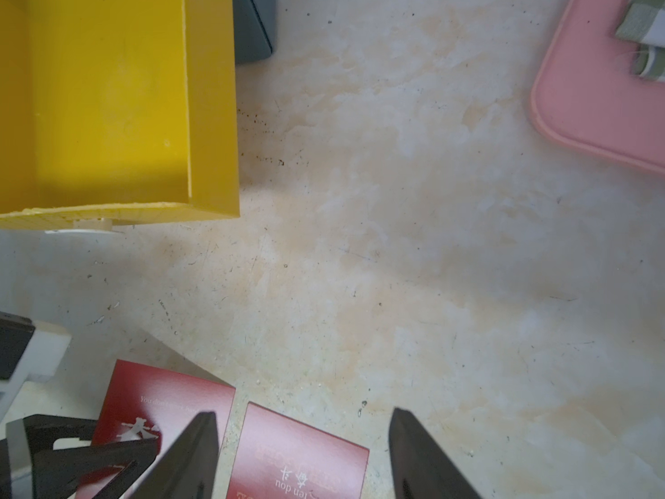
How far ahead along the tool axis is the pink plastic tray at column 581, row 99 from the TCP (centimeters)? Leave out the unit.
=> 17.0
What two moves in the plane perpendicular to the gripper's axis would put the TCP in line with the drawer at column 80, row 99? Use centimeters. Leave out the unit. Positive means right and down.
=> -17.3, -7.8
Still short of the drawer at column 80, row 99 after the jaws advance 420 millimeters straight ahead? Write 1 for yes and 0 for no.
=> 0
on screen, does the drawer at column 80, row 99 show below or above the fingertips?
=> above
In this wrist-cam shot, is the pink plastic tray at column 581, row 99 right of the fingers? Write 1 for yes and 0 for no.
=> 1
